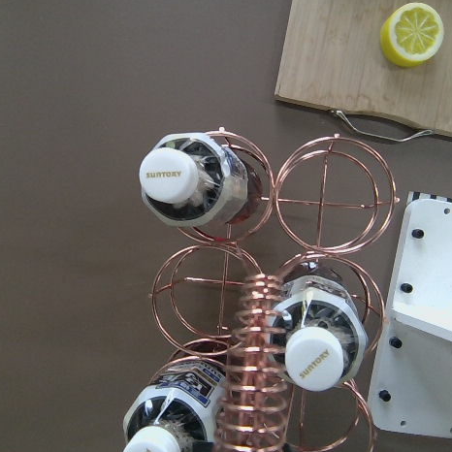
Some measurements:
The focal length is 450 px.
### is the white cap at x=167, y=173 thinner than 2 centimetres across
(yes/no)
no

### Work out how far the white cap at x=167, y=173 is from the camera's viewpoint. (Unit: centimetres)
28.8 centimetres

